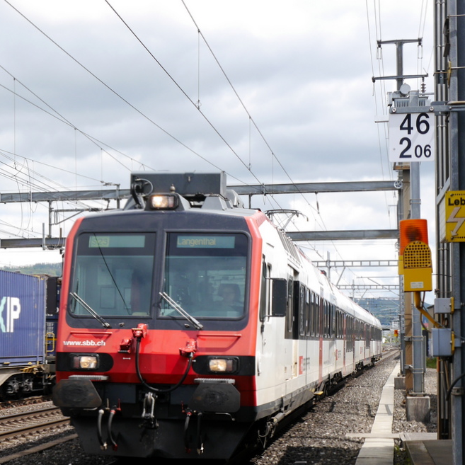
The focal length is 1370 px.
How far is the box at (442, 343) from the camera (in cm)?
760.0
